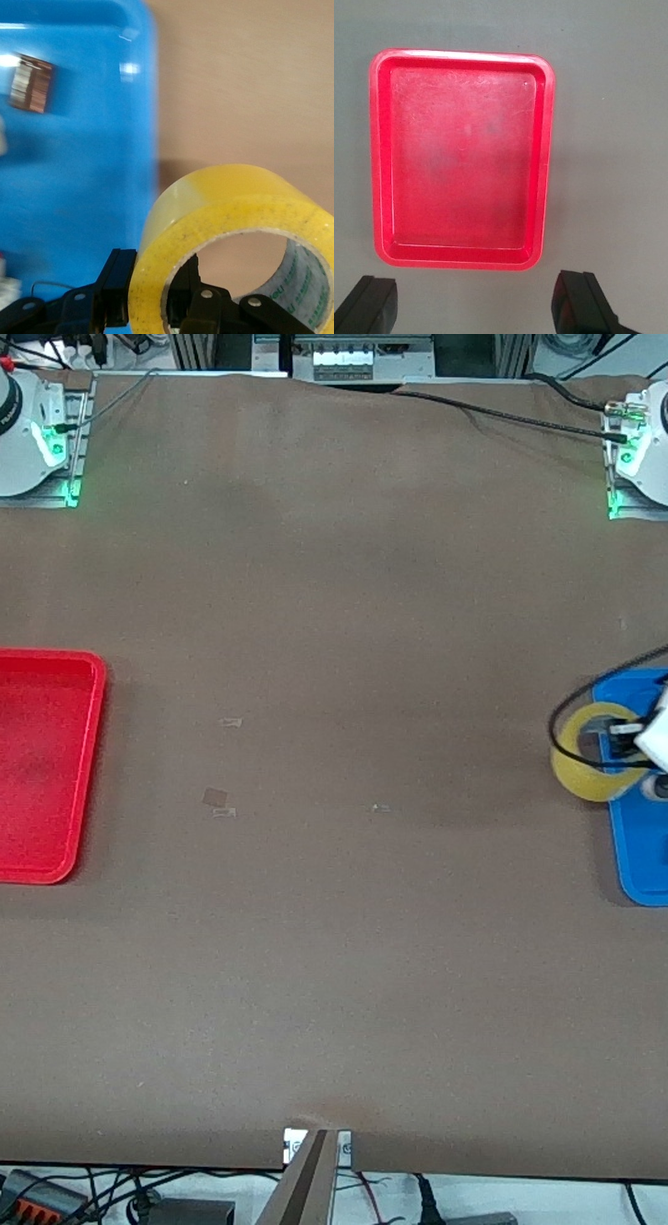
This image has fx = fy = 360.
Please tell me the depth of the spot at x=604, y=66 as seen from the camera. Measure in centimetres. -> Approximately 53.3 cm.
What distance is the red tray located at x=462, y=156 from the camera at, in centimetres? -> It's about 55.9 cm away.
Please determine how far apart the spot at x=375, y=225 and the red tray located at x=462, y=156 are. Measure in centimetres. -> Best guess: 17.3 cm.
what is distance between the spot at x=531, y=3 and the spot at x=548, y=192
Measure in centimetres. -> It's about 28.6 cm.
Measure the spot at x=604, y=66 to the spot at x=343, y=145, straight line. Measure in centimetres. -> roughly 41.7 cm
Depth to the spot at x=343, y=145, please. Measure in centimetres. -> 55.4 cm.
